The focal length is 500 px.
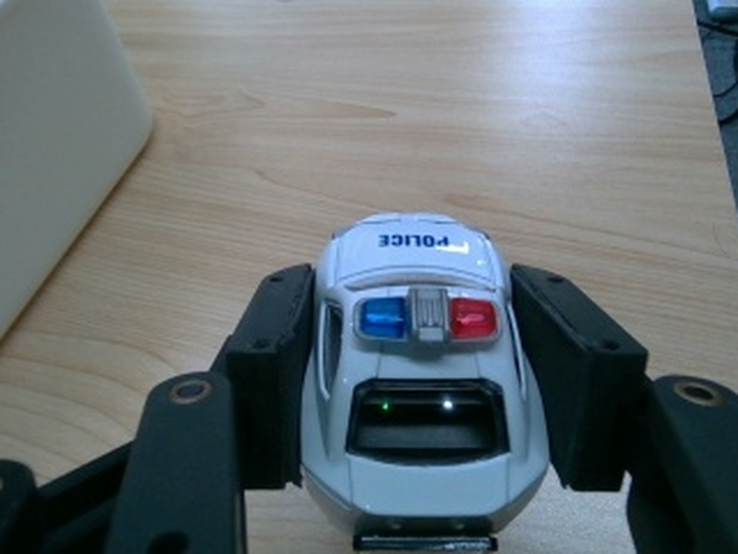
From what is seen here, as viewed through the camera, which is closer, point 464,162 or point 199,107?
point 464,162

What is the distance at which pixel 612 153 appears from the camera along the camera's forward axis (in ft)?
0.745

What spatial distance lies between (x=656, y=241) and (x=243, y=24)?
27.2cm

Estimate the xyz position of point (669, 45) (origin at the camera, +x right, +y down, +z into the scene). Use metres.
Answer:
(0.161, -0.124, 0.267)

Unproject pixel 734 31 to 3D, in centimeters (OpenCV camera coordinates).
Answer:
(92.7, -62.3, 126.2)

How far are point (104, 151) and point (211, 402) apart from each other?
0.675ft

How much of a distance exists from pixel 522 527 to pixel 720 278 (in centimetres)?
12.0

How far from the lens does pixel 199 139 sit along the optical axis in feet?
0.847

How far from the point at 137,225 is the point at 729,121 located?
1.296 meters

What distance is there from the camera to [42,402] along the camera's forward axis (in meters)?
0.183

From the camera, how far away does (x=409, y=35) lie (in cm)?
29.4

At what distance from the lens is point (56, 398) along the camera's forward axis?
7.22 inches

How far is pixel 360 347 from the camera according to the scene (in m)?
0.072

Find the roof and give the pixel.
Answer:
(416, 372)

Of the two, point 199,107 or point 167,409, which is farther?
point 199,107

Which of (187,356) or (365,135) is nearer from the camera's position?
(187,356)

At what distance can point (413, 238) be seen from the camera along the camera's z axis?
8.6cm

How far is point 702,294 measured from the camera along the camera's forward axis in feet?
0.604
